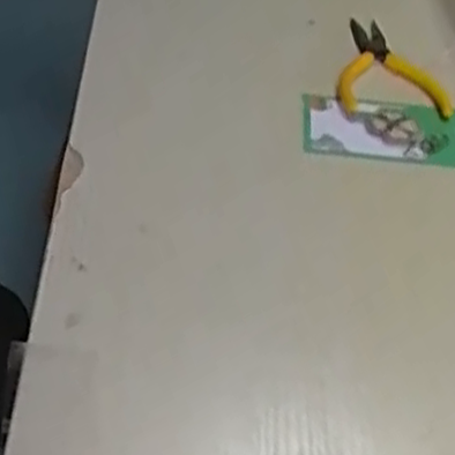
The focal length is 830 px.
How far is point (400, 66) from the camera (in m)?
0.589
